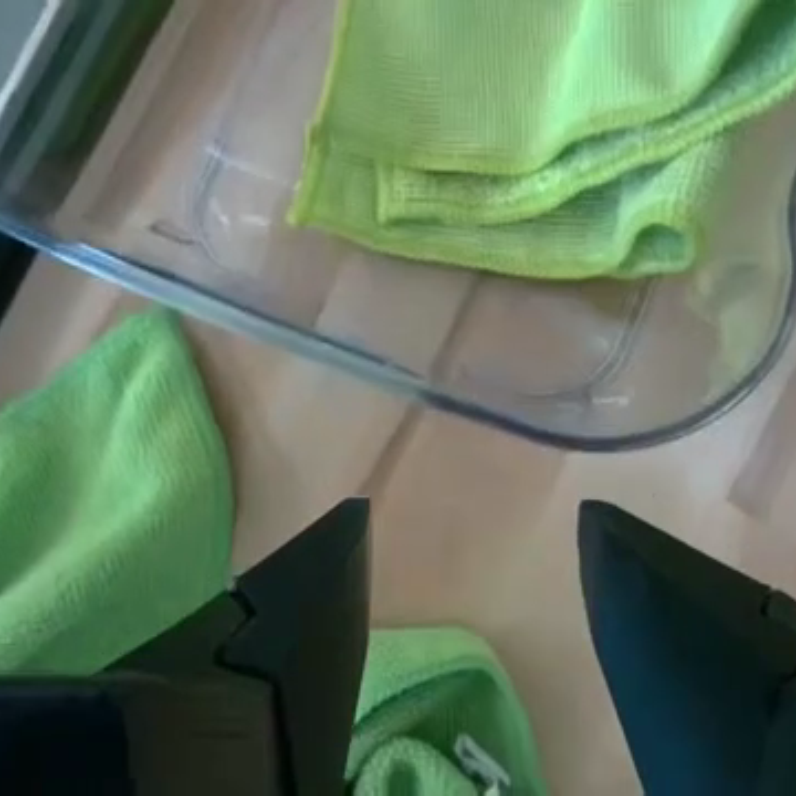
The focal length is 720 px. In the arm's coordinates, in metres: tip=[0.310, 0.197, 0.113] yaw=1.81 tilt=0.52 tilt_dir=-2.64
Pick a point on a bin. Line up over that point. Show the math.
Bin: pixel (361, 352)
Spot straight below the gripper: (499, 522)
Gap right in the picture: about -0.041 m
Gap up in the picture: about 0.052 m
Picture right, in the arm's axes = (cos(yaw), sin(yaw)) = (cos(1.81), sin(1.81)) = (-0.237, 0.972)
Picture up, in the arm's axes = (-sin(yaw), cos(yaw)) = (-0.972, -0.237)
Move = gap right * picture right + gap up * picture up = -0.041 * (-0.237, 0.972) + 0.052 * (-0.972, -0.237) = (-0.041, -0.052) m
Target = tip + move = (0.310, 0.197) + (-0.041, -0.052) = (0.269, 0.145) m
Distance to move = sqrt((-0.041)^2 + (-0.052)^2) = 0.066 m
Lined up before the move (within 0.02 m)? 0.066 >= 0.02, so no
